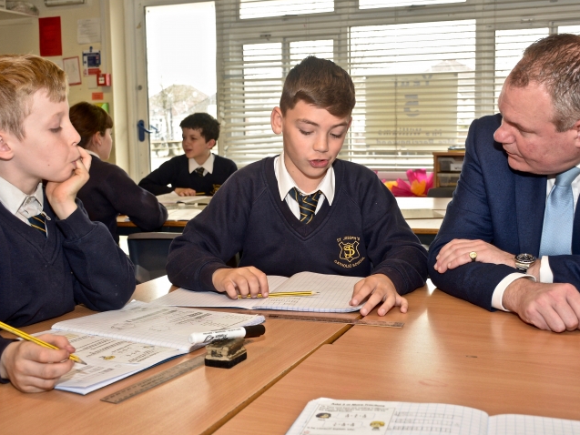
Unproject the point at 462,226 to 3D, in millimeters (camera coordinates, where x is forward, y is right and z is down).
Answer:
(1736, 458, 23)

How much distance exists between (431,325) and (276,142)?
176 inches

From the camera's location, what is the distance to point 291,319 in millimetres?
1338

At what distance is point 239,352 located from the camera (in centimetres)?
106

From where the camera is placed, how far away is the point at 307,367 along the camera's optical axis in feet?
3.36

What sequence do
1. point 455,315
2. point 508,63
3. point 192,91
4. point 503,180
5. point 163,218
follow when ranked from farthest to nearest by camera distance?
1. point 192,91
2. point 508,63
3. point 163,218
4. point 503,180
5. point 455,315

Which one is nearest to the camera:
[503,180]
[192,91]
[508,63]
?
[503,180]

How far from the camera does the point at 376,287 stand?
141 centimetres

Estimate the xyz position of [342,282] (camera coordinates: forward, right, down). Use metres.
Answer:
(1.63, 0.13, 0.16)

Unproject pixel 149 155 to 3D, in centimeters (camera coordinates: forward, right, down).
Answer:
(602, -128, -57)

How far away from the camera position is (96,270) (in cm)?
141

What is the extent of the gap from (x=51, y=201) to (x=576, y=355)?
1072 millimetres

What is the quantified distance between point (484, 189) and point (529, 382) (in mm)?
876

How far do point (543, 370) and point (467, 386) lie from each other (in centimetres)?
15

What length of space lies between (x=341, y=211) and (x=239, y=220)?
30 centimetres

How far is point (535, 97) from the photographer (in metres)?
1.52

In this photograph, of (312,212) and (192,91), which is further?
(192,91)

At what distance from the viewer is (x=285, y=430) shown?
2.61ft

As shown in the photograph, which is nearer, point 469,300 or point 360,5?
point 469,300

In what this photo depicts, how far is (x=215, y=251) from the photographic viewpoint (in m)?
1.84

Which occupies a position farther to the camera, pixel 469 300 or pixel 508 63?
pixel 508 63

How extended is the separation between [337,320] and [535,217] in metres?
0.67

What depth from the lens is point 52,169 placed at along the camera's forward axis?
1.40 metres
